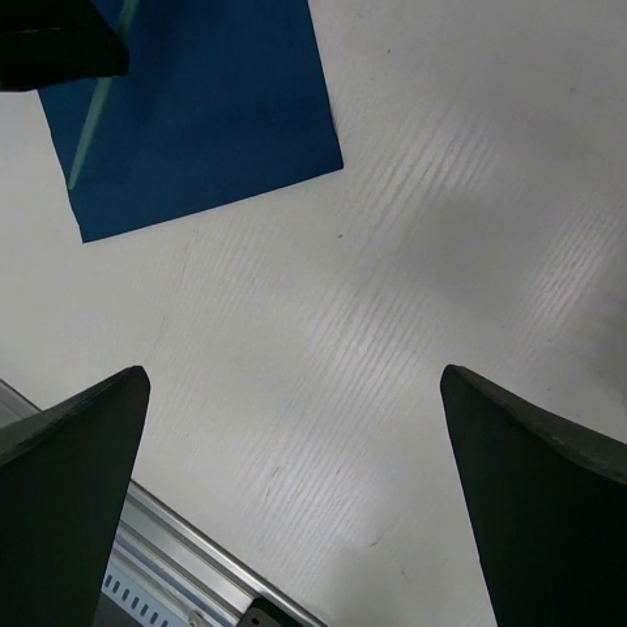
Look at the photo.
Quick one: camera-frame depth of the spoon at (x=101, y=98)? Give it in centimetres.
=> Around 33.3 centimetres.
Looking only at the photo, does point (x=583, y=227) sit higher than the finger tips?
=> Yes.
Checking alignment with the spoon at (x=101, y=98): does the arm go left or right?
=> Should be left.
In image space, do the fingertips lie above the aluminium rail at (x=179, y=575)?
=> Yes.
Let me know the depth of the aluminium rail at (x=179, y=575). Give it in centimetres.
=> Around 42.0 centimetres.
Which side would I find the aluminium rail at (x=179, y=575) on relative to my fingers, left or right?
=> Left, no doubt.
